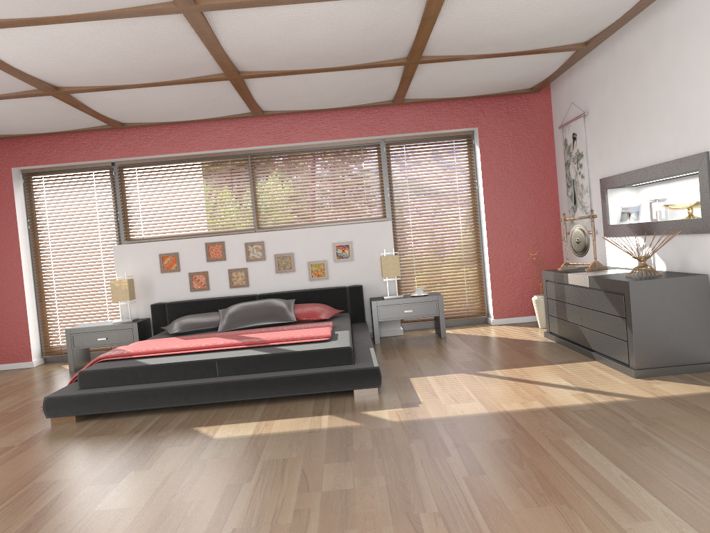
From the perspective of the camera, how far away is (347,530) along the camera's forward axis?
84.4 inches

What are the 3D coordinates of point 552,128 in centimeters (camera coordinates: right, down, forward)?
(208, -145, 650)

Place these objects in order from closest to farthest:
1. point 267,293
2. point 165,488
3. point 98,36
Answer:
point 165,488 → point 98,36 → point 267,293

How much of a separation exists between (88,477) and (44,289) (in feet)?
14.2

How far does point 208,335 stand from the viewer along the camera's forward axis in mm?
5118

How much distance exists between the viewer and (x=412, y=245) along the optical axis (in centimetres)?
671

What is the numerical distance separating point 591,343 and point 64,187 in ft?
18.1

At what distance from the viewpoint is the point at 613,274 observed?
446 centimetres

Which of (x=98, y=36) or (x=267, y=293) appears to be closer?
(x=98, y=36)

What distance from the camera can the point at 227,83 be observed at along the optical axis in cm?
500

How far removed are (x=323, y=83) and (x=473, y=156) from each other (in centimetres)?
223

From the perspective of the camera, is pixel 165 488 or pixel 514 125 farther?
pixel 514 125

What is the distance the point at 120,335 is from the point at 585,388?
4303 millimetres

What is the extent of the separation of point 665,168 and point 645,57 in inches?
33.6

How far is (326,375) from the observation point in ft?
13.1

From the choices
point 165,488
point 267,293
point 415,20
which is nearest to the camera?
point 165,488

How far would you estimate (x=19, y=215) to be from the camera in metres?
6.50

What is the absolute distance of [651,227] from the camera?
15.1 ft

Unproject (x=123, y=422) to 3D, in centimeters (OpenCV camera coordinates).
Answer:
(-147, 98, 389)

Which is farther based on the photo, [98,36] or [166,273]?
[166,273]

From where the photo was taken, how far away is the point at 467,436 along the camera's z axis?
302 centimetres

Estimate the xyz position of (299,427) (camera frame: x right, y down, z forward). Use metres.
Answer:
(-0.31, 0.90, 3.44)

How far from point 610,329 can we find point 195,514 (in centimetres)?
301
